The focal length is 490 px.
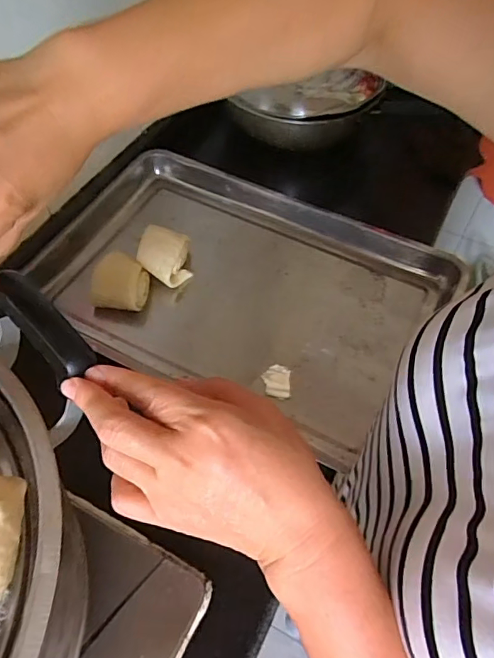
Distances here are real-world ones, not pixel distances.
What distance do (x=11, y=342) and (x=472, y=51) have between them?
0.359 m

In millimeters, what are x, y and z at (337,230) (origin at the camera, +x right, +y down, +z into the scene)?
(147, -160, 795)

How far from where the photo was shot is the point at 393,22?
299 millimetres

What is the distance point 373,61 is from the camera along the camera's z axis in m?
0.333

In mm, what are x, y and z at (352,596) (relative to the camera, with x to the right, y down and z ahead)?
(55, 141, 257)

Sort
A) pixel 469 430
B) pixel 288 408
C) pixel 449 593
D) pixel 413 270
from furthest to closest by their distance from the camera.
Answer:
1. pixel 413 270
2. pixel 288 408
3. pixel 469 430
4. pixel 449 593

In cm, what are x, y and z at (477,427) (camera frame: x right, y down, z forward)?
(12.3, 5.3, 26.0)

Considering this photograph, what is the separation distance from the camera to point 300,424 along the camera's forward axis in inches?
25.24

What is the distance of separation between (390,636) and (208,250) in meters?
0.652

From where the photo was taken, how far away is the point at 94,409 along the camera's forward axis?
0.918 ft

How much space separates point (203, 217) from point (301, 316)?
10.22 inches

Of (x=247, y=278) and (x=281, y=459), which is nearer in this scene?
(x=281, y=459)

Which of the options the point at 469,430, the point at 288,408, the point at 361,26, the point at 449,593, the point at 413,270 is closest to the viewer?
the point at 449,593

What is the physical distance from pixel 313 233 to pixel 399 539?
604 mm

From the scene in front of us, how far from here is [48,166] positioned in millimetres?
275

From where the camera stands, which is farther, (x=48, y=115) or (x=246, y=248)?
(x=246, y=248)

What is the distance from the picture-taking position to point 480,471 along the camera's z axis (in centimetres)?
25.1

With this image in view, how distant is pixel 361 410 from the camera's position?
2.146 ft

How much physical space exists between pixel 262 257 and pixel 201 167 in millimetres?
198

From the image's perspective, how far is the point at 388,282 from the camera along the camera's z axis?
2.553 feet

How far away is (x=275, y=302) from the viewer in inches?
30.35

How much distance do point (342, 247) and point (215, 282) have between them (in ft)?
0.716

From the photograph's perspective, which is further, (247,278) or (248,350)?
(247,278)
